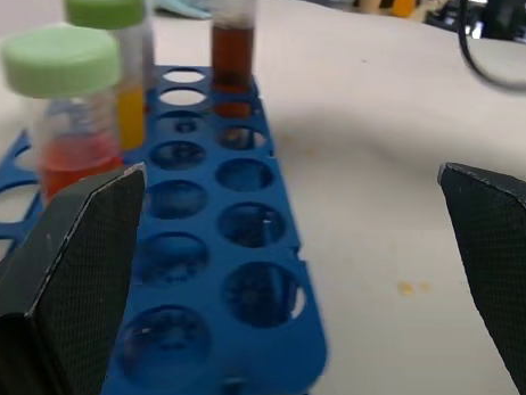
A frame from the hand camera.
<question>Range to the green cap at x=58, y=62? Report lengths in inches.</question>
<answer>approximately 4.9 in</answer>
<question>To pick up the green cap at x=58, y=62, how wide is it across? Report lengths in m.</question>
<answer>approximately 0.032 m</answer>
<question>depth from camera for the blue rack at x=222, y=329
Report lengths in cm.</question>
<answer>approximately 13.3 cm</answer>
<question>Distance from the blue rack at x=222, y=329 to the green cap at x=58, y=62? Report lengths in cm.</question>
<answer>approximately 9.1 cm</answer>
